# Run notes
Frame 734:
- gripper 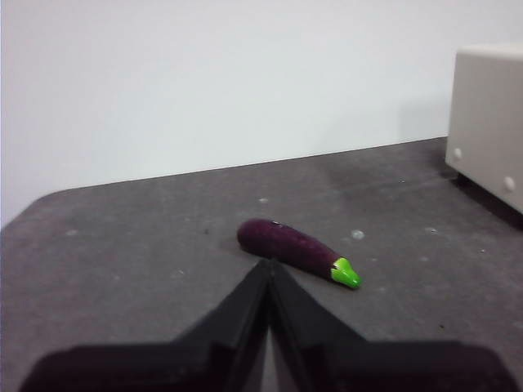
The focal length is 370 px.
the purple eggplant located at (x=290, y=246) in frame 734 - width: 3.9cm
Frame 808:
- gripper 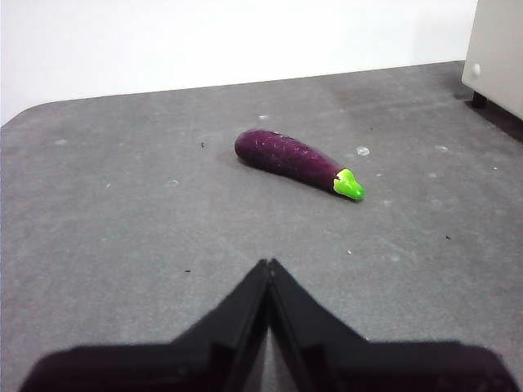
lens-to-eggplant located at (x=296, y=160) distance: 38.8cm
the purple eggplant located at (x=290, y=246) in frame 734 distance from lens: 41.9cm
